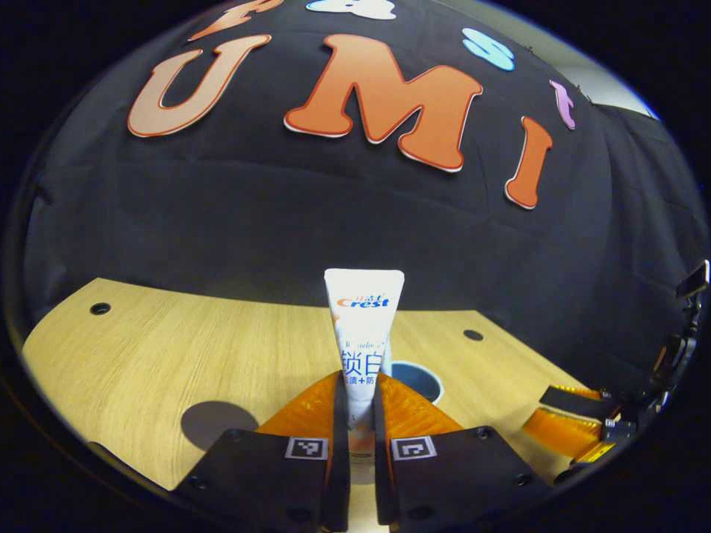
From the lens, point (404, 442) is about 6 centimetres away.
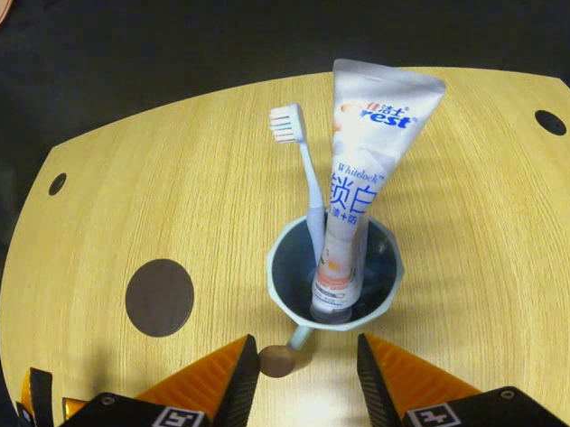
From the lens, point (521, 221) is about 22 centimetres away.
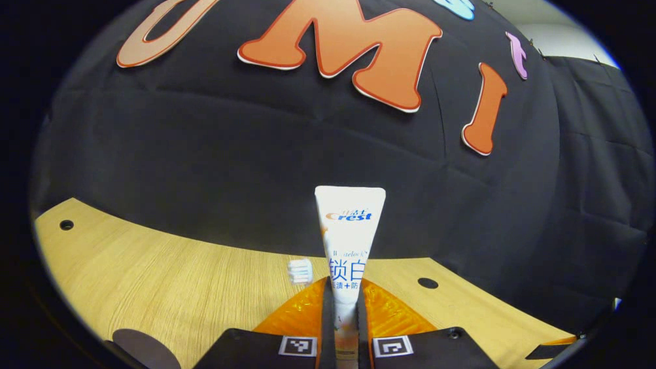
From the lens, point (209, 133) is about 33 centimetres away.
